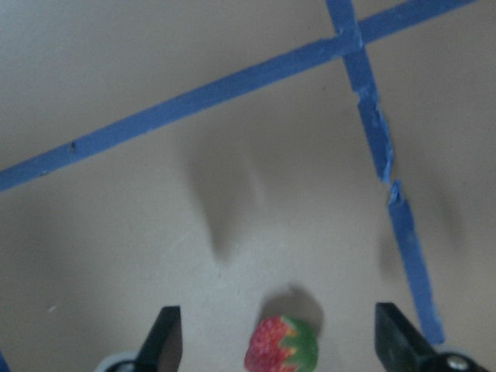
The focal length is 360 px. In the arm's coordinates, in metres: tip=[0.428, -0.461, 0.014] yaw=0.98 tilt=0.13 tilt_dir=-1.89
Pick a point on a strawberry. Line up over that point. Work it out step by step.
Strawberry: pixel (283, 342)
Spot straight below the gripper: (278, 298)
Error right in the picture: about 0.003 m
Error up in the picture: about -0.012 m
Picture right, in the arm's axes = (cos(yaw), sin(yaw)) = (cos(0.98), sin(0.98)) = (0.557, 0.830)
Picture up, in the arm's axes = (-sin(yaw), cos(yaw)) = (-0.830, 0.557)
Move = error right * picture right + error up * picture up = 0.003 * (0.557, 0.830) + (-0.012) * (-0.830, 0.557) = (0.012, -0.004) m
Goal = tip + move = (0.428, -0.461) + (0.012, -0.004) = (0.440, -0.465) m
Length of the move = sqrt(0.012^2 + (-0.004)^2) = 0.013 m
Lined up already (within 0.02 m)? 0.013 < 0.02, so yes
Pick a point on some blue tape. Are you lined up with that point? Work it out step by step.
Blue tape: pixel (400, 212)
Spot straight below the gripper: (278, 298)
Error right in the picture: about 0.056 m
Error up in the picture: about 0.044 m
Picture right, in the arm's axes = (cos(yaw), sin(yaw)) = (cos(0.98), sin(0.98)) = (0.557, 0.830)
Picture up, in the arm's axes = (-sin(yaw), cos(yaw)) = (-0.830, 0.557)
Move = error right * picture right + error up * picture up = 0.056 * (0.557, 0.830) + 0.044 * (-0.830, 0.557) = (-0.005, 0.071) m
Goal = tip + move = (0.428, -0.461) + (-0.005, 0.071) = (0.423, -0.390) m
Length of the move = sqrt((-0.005)^2 + 0.071^2) = 0.071 m
Lined up (within 0.02 m)? 0.071 >= 0.02, so no
